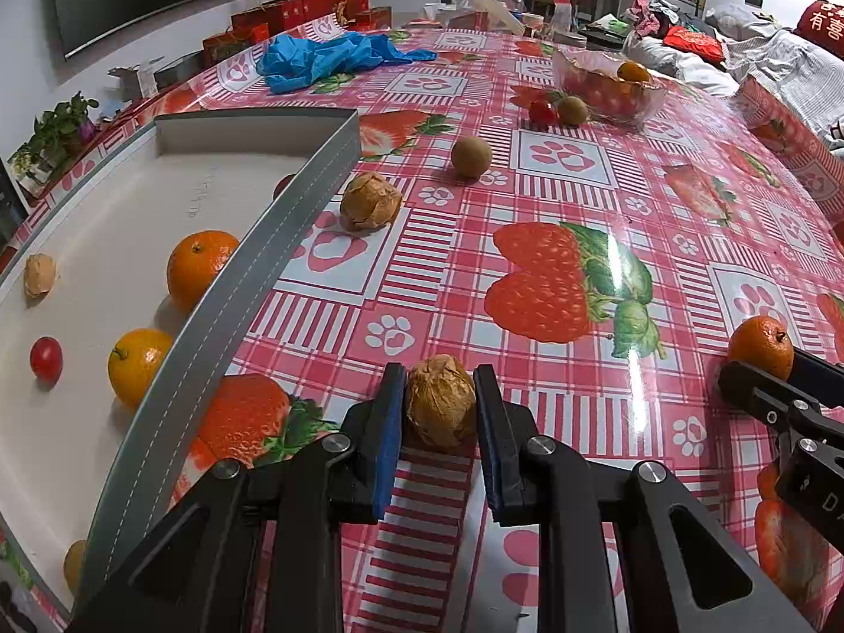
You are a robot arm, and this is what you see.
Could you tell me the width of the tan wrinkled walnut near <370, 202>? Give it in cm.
2.8 centimetres
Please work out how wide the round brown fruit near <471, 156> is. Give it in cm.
2.5 centimetres
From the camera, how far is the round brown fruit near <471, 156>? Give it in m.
0.205 metres
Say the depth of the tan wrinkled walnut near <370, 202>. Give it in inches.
6.7 inches
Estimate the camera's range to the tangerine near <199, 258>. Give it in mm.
120 millimetres
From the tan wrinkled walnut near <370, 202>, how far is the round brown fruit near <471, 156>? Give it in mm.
72 millimetres
